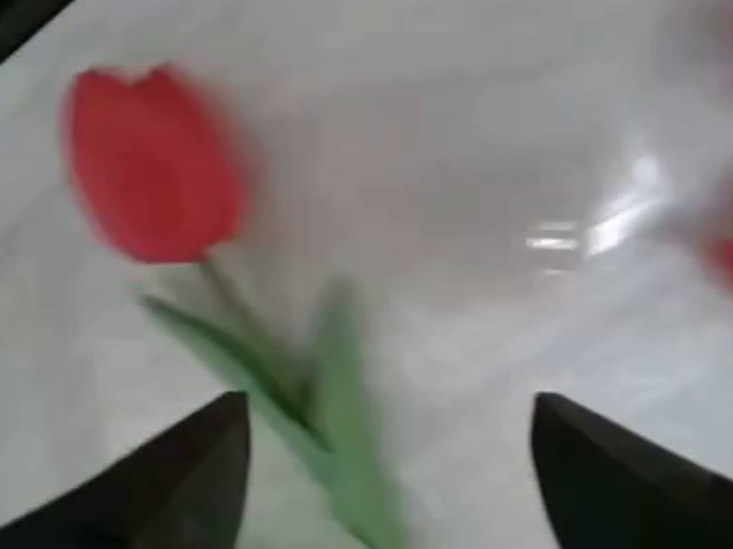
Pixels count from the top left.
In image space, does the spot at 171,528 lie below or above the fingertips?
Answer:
In the picture, the spot at 171,528 is below the fingertips.
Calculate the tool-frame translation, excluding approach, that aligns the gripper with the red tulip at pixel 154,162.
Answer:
Move the gripper 50 mm to the left and 41 mm up.
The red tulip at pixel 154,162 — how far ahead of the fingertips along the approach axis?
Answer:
I'd say 41 mm.
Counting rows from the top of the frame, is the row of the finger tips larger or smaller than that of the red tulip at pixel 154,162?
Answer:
The row number is larger for the finger tips.
